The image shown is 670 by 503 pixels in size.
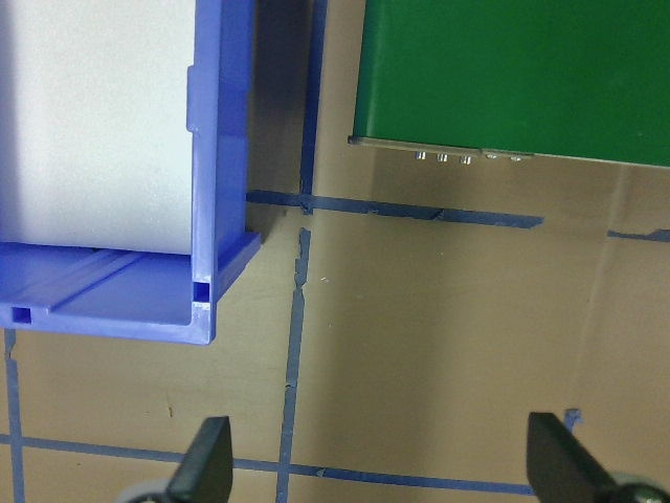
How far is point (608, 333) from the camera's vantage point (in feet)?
1.277

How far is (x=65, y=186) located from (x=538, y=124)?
1.048 feet

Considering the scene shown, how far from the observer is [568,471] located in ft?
0.375

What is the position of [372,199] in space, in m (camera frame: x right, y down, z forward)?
(0.025, -0.040, 0.371)

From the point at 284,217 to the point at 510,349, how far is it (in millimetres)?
212

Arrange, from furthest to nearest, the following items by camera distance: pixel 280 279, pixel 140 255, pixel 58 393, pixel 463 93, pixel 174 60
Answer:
pixel 58 393
pixel 280 279
pixel 140 255
pixel 174 60
pixel 463 93

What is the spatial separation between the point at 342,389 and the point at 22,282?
24.7 centimetres

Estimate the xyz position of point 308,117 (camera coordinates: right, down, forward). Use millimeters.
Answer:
(-23, -99, 360)

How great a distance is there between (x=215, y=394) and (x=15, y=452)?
0.639ft

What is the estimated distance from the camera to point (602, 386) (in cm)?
40.0

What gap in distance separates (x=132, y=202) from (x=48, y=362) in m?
0.176

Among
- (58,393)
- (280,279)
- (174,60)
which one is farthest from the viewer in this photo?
(58,393)

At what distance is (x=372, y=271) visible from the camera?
384 mm

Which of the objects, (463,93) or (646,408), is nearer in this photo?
(463,93)

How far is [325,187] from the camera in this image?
371mm

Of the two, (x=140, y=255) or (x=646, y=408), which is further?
(x=646, y=408)

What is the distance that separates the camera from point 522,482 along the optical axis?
42.2cm

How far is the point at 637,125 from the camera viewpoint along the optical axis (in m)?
0.288

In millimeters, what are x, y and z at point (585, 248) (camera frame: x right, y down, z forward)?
(191, -2, 374)

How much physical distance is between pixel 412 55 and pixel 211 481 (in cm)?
24.7

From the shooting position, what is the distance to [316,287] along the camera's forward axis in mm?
389

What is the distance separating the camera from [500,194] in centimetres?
36.7

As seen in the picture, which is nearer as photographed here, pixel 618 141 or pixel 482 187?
pixel 618 141
